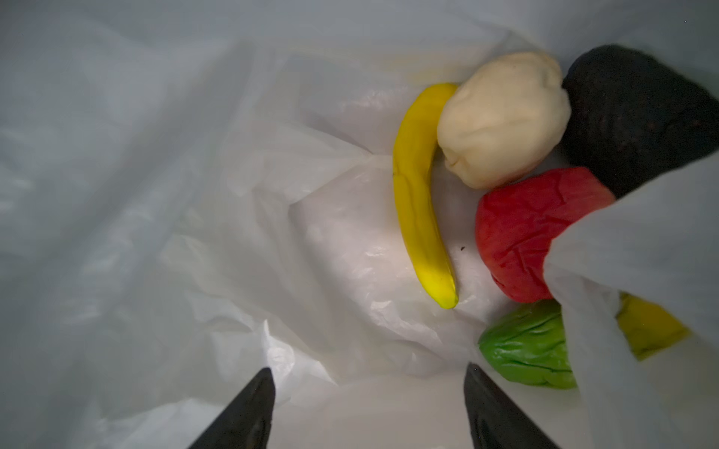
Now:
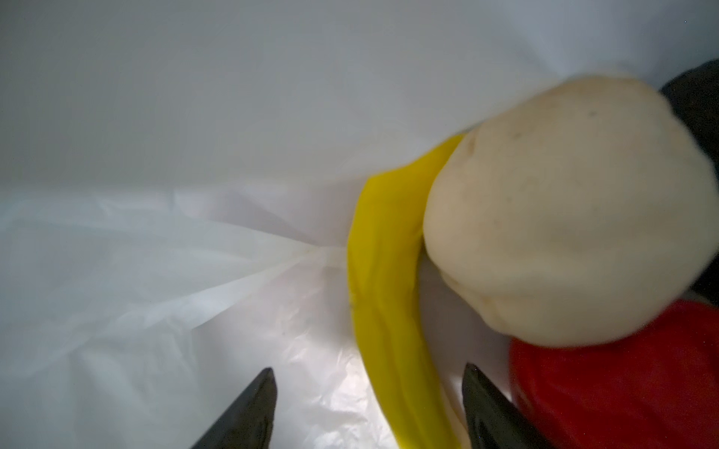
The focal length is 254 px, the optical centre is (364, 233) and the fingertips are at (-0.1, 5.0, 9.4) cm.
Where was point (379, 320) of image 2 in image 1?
[407, 180]
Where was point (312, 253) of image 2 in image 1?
[369, 157]
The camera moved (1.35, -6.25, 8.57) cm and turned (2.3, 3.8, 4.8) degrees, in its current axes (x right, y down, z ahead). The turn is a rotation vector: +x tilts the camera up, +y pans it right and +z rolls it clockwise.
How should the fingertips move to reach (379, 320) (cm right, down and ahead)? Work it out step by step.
Match in image 1: (407, 180)
Lens distortion: small, but non-square pixels can throw off triangulation
Depth ≈ 10.5 cm
Right of the camera ≈ 0.6 cm
Down from the camera ≈ 3.4 cm
From the fingertips = (right, down, depth) − fingertips = (0.6, 3.4, 10.5) − (-0.1, 5.0, 9.4) = (0.7, -1.6, 1.1) cm
Is that point where the fingertips would close? no
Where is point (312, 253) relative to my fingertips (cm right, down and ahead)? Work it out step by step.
Match in image 1: (369, 157)
Lens distortion: small, but non-square pixels can throw off triangulation
Depth ≈ 14.0 cm
Right of the camera = (x − centre x) × depth / focal length = (312 − 364) × 14.0 / 254 = -2.9 cm
Down from the camera = (y − centre y) × depth / focal length = (253 − 233) × 14.0 / 254 = 1.1 cm
From the fingertips = (right, down, depth) − fingertips = (-2.9, 1.1, 14.0) − (-0.1, 5.0, 9.4) = (-2.8, -3.9, 4.6) cm
Is that point where the fingertips would close? no
